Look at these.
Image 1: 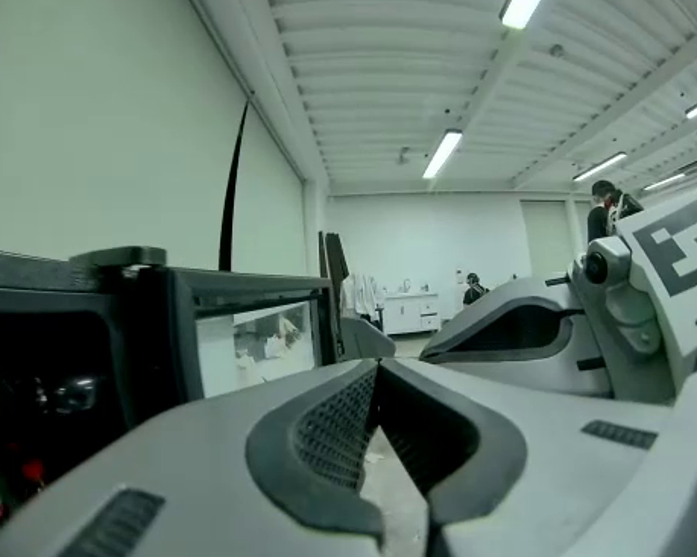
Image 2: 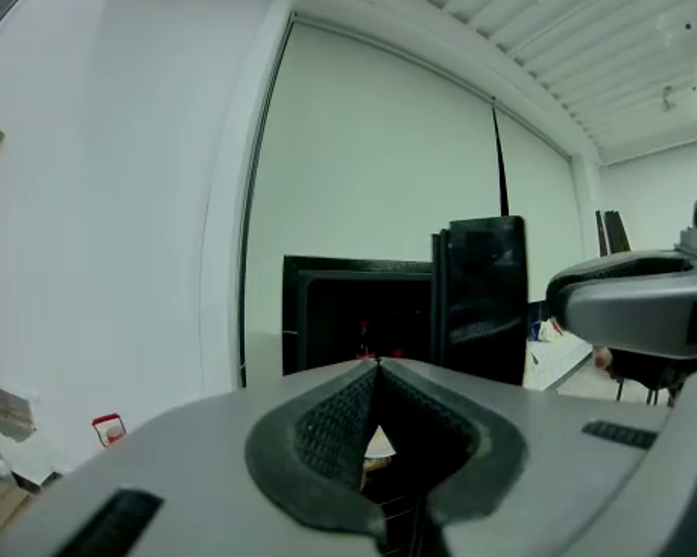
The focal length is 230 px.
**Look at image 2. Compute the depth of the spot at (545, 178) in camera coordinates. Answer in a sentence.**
From where the picture was taken, the spot at (545, 178) is about 1.69 m away.

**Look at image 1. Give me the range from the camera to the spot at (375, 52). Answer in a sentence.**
The range from the camera to the spot at (375, 52) is 1.37 m.

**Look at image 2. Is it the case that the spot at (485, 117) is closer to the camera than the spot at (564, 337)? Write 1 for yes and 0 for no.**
1

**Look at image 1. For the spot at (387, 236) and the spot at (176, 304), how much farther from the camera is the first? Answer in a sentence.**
How much farther the spot at (387, 236) is than the spot at (176, 304) from the camera: 3.87 m.

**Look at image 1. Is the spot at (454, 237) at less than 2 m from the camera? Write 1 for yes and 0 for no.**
0

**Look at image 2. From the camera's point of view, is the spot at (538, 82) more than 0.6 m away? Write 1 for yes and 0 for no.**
1

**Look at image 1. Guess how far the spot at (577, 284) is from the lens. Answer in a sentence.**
From the lens, the spot at (577, 284) is about 0.09 m away.

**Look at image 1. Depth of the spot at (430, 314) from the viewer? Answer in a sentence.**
From the lens, the spot at (430, 314) is about 3.73 m away.

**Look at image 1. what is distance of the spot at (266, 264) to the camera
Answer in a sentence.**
The range from the camera to the spot at (266, 264) is 2.01 m.

